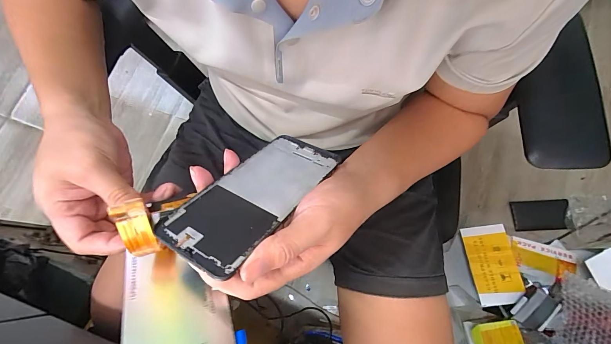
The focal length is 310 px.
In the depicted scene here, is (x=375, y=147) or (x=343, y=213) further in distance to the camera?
(x=375, y=147)

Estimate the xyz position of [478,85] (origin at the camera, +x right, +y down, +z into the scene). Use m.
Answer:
(0.175, -0.087, 0.315)

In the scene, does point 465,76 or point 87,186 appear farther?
point 465,76

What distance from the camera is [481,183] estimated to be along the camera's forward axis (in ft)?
3.247

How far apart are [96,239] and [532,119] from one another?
0.476 meters

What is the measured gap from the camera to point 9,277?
59.3cm

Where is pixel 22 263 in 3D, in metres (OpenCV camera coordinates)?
(-0.560, 0.181, 0.616)

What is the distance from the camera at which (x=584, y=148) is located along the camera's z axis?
35.2 cm

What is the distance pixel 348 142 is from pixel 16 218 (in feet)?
3.834

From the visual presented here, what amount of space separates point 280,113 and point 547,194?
3.130 ft

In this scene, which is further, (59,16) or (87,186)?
(59,16)

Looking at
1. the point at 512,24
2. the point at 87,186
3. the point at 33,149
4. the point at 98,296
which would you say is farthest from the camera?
the point at 33,149

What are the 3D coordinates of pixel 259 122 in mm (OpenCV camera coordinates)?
(-62, -66, 414)

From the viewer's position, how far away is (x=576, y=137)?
14.18 inches

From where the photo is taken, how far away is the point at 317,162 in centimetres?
29.6

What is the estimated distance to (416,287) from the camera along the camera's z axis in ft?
1.233

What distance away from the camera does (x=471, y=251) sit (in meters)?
0.825

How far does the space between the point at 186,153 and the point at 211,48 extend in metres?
0.208

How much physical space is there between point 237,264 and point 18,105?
1.417 meters

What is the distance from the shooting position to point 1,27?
1.289m

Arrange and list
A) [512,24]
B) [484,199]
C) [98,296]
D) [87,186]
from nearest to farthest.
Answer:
[512,24] < [87,186] < [98,296] < [484,199]

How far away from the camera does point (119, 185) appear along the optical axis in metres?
0.267

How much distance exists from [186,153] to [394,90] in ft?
1.101
